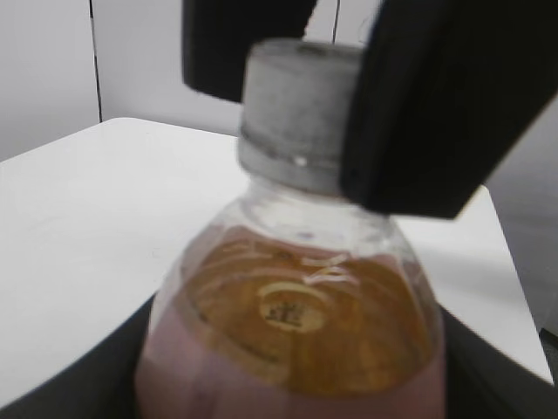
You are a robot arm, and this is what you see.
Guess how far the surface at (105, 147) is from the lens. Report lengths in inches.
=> ~22.2 inches
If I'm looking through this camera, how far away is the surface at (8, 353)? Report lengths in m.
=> ~0.260 metres
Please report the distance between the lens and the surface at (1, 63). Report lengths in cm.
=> ~54.7 centimetres
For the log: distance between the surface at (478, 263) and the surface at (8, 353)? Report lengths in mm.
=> ~369 millimetres
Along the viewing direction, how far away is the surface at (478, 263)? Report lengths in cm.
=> ~39.1 centimetres
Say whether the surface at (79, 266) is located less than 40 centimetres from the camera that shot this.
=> Yep
